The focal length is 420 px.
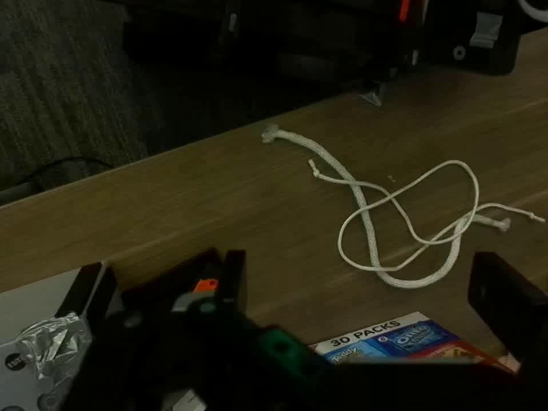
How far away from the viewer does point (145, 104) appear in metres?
1.230

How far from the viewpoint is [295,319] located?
70.8 cm

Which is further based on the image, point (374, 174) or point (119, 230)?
point (374, 174)

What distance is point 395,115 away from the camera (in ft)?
2.261

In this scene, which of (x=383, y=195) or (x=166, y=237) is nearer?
(x=166, y=237)

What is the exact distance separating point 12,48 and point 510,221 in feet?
4.173

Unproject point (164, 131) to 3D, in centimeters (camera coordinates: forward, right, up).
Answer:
(125.9, -32.7, 22.1)

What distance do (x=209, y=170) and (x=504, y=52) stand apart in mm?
466

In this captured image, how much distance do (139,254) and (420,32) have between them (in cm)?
49.8

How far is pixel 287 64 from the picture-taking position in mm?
1235

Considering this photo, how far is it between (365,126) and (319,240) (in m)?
0.202

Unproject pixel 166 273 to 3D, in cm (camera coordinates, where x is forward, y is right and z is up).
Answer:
(64.8, -16.5, -10.4)

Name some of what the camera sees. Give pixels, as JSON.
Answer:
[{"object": "thick rope", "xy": [372, 240]}, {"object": "thin rope", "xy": [476, 191]}]

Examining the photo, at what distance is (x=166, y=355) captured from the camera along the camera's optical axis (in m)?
0.110

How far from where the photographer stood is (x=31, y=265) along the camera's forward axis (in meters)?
0.599

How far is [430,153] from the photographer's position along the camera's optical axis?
2.347 feet

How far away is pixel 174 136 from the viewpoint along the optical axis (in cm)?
127.0

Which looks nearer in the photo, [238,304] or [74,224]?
[238,304]
